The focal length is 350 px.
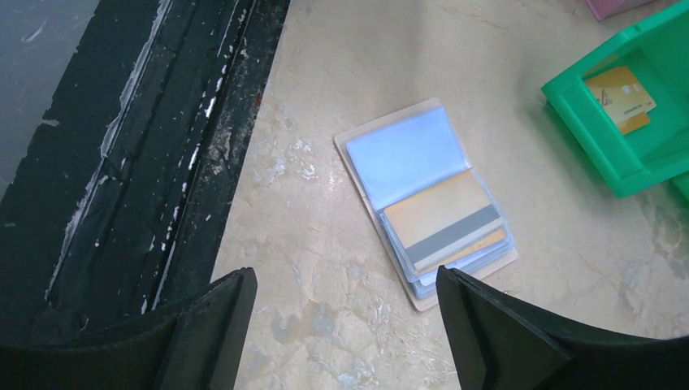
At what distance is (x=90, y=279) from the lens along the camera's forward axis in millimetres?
242

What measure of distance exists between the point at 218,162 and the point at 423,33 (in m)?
0.229

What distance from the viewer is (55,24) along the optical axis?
0.276 meters

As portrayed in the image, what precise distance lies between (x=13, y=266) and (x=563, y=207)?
0.434 m

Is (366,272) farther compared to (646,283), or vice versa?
(646,283)

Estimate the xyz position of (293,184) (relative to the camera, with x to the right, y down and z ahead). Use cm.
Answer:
(-4.6, -1.2, 28.7)

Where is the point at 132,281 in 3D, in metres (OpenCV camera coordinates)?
(-0.154, 0.059, 0.247)

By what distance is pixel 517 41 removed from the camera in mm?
359

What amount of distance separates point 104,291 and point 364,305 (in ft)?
0.609

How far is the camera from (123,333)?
0.077 meters

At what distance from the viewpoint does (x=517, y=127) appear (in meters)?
0.335

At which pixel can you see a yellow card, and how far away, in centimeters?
[621, 96], 35.8 centimeters

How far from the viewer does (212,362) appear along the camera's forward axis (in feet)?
0.332

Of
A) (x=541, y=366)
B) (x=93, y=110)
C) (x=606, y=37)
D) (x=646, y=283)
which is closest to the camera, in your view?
(x=541, y=366)

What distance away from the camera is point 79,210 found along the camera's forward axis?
248 mm

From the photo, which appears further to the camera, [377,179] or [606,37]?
[606,37]

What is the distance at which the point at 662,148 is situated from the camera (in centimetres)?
34.2

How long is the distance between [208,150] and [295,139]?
7.0 centimetres

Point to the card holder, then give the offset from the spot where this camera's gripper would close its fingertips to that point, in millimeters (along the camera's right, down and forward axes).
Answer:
[426, 199], offset (64, -35, 139)

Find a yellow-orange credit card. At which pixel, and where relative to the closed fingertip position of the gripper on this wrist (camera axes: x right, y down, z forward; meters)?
(443, 219), offset (0.076, -0.019, 0.134)
